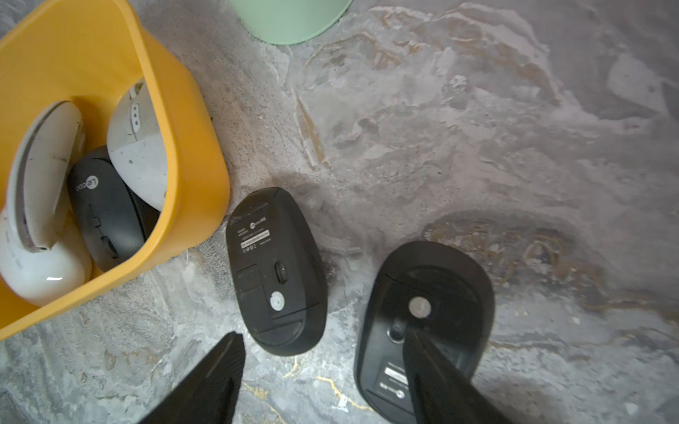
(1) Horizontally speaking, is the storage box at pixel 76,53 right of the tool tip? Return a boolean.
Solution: false
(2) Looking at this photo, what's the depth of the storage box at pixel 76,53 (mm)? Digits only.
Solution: 174
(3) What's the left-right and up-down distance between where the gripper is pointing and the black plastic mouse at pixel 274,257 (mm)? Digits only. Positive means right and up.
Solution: (-31, 1)
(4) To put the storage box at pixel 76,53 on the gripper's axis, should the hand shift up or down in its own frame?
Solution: up
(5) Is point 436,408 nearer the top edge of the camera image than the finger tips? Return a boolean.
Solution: false
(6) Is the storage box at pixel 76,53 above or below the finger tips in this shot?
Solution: above
